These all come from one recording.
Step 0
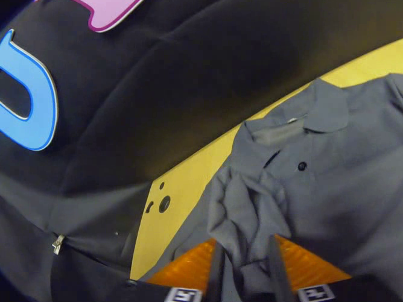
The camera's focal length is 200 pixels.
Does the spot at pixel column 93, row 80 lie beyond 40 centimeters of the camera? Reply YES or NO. NO
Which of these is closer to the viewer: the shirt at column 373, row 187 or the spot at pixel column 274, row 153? shirt at column 373, row 187
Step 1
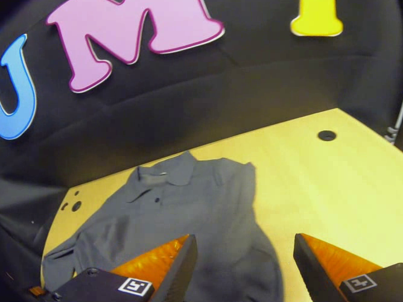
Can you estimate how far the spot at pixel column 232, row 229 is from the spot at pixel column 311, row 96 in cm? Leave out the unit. 46.6
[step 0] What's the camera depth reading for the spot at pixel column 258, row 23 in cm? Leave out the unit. 20.8
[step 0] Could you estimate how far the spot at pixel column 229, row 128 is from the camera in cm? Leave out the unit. 42.6
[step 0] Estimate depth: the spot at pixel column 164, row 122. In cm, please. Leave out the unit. 38.4
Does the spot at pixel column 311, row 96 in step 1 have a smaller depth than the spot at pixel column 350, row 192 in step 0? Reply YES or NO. NO
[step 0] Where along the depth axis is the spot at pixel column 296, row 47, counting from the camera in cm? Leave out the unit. 24.4
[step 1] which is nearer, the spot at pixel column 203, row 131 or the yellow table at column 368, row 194 yellow table at column 368, row 194
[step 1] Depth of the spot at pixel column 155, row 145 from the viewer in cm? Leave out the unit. 55.6
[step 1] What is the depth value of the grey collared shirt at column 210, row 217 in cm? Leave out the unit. 35.5
